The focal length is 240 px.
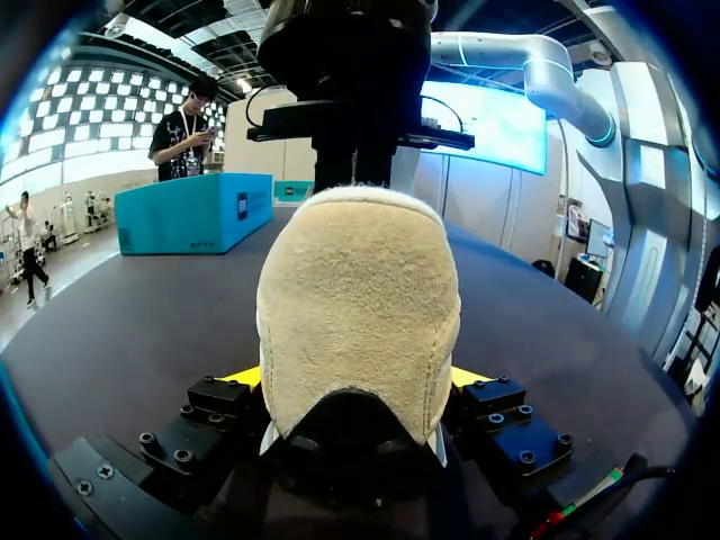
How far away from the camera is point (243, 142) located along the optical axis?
208.2cm

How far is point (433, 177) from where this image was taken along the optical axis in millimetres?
2009

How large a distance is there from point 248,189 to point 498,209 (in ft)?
7.971

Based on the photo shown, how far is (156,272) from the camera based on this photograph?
10.77 inches

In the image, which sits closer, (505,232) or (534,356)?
(534,356)

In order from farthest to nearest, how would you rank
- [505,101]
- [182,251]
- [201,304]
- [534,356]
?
1. [505,101]
2. [182,251]
3. [201,304]
4. [534,356]

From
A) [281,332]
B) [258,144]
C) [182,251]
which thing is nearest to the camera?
[281,332]

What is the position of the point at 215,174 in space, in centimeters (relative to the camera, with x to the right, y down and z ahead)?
(-22.9, -16.2, 30.8)

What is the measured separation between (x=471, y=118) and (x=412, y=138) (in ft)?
6.179

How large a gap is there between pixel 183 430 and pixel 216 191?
0.377 m

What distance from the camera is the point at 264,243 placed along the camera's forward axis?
1.443 feet

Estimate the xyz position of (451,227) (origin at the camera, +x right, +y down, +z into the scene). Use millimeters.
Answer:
(315, -160, 744)

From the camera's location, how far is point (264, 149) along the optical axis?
210.5 cm

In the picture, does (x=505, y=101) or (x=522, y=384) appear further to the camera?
(x=505, y=101)

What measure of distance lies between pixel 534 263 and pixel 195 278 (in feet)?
9.345

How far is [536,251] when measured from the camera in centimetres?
226.1

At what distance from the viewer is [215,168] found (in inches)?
132.69

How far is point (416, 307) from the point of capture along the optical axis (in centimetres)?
5.8

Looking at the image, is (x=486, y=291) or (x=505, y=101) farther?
(x=505, y=101)

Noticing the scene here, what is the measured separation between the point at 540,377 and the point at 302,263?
20.9 centimetres

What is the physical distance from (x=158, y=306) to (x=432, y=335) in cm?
28.2

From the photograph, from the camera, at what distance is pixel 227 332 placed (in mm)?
182

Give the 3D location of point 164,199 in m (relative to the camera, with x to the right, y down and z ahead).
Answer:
(-0.346, -0.136, 0.306)
